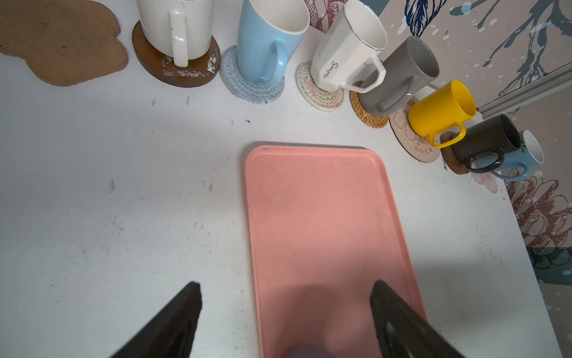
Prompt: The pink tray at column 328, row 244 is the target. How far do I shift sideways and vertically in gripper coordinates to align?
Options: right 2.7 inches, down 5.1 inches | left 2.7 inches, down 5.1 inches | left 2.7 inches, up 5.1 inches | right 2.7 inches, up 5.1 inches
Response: right 2.7 inches, down 5.1 inches

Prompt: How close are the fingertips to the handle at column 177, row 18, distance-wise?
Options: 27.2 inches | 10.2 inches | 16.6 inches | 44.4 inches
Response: 10.2 inches

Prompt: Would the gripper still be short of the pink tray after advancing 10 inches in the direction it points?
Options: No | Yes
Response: No

